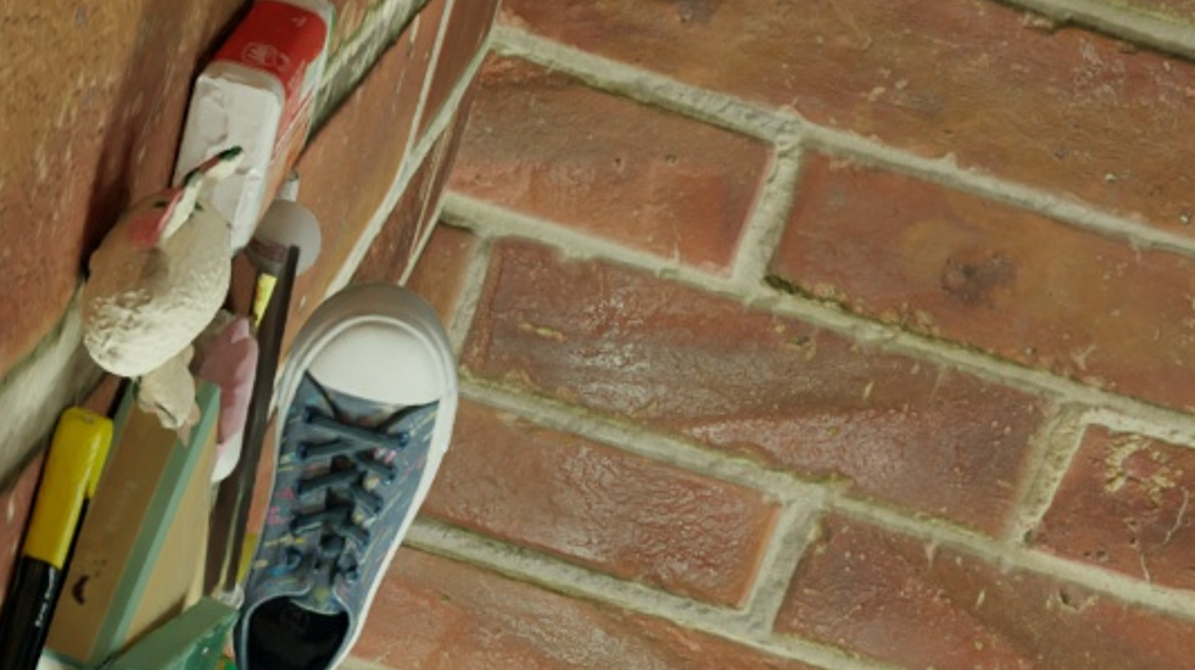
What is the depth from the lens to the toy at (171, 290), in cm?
71.8
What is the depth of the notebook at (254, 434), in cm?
107.8
